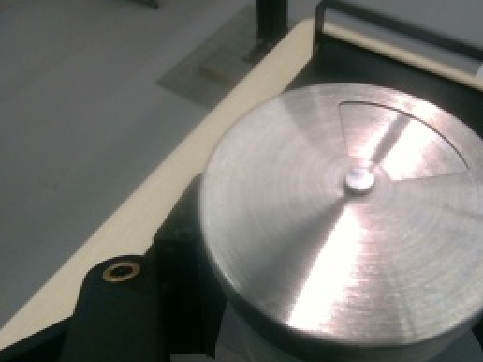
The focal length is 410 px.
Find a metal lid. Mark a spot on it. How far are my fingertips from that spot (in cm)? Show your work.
Where the fingertips would meet: at (326, 196), depth ~ 11.4 cm
Metal lid: at (362, 227), depth ~ 7.0 cm
Ahead = object depth - fingertip depth = 7.0 - 11.4 = -4.4 cm
Right of the fingertips ~ 0.3 cm
Down from the fingertips ~ 0.3 cm
Distance = sqrt(ahead**2 + right**2 + down**2) = sqrt((-4.4)**2 + 0.3**2 + 0.3**2) = 4.4 cm
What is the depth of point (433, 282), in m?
0.064
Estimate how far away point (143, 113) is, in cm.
147.0
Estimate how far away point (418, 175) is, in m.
0.079
